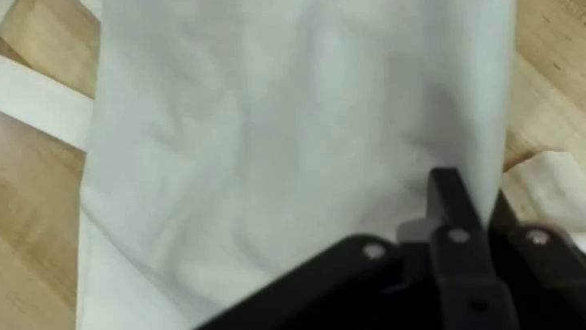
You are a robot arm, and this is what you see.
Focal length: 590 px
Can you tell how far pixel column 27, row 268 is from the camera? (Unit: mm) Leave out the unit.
319

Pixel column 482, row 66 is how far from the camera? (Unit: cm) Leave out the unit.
15.3

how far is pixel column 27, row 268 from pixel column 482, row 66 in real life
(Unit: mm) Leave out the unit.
260

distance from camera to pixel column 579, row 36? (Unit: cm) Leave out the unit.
23.6

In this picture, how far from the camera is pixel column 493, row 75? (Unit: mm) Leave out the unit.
152

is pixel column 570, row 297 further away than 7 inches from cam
No

